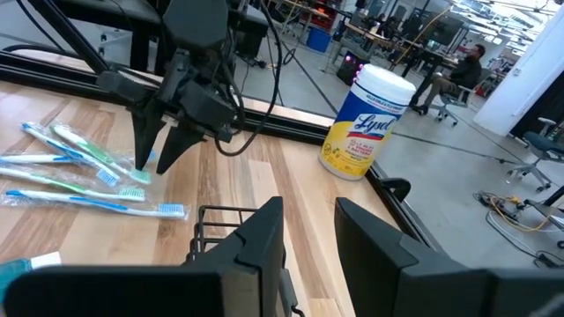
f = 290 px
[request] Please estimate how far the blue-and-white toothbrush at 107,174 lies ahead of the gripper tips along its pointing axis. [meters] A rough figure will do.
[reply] 0.26 meters
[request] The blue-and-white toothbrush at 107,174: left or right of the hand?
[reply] Left
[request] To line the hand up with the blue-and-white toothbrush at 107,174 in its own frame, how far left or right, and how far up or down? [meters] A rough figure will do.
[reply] 0.25 meters to the left / 0.10 meters down
